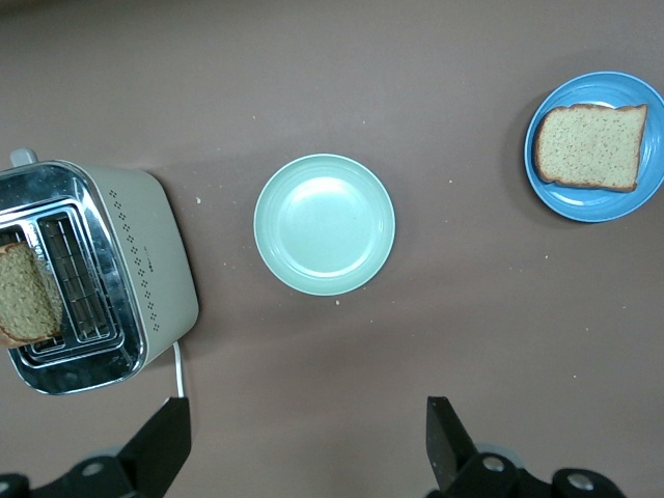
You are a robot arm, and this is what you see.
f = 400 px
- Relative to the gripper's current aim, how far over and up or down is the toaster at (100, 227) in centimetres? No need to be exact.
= left 23, then up 7
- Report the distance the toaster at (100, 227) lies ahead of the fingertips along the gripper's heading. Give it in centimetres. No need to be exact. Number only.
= 26
